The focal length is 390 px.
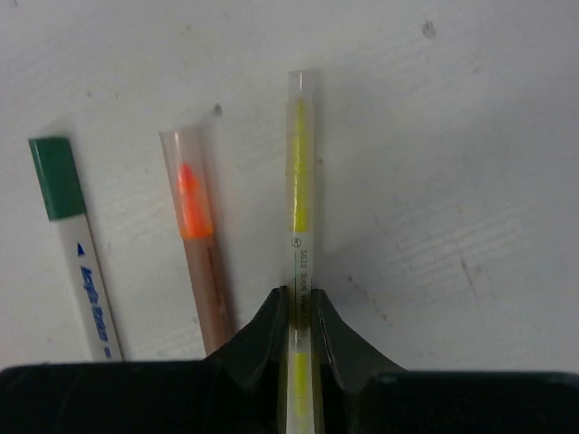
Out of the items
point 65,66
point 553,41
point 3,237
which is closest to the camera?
point 553,41

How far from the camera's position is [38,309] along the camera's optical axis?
0.170 m

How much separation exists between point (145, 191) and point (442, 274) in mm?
117

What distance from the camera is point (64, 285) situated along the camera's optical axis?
0.543 feet

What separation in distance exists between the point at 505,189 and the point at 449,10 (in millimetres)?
63

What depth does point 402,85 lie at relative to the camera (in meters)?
0.131

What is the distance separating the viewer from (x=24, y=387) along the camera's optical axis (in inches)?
1.28

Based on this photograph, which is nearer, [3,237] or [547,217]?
[547,217]

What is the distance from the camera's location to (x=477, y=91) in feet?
0.423

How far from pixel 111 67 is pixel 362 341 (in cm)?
12.6

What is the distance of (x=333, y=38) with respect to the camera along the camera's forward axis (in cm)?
13.0

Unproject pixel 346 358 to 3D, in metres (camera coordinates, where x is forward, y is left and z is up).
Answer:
(0.079, -0.012, -0.029)

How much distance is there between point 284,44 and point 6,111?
107mm

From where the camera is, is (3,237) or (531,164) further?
(3,237)

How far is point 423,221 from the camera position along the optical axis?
5.56 inches

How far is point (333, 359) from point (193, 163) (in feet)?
0.298

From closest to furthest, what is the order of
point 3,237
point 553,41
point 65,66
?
point 553,41 → point 65,66 → point 3,237

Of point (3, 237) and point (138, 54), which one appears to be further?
point (3, 237)

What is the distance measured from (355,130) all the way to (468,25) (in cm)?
4.8

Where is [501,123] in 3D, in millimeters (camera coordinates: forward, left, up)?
(130, -72, 32)

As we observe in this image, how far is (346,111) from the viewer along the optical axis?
0.135 m

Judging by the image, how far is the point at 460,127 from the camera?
132mm

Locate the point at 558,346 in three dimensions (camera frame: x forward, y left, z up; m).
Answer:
(0.147, -0.106, -0.051)
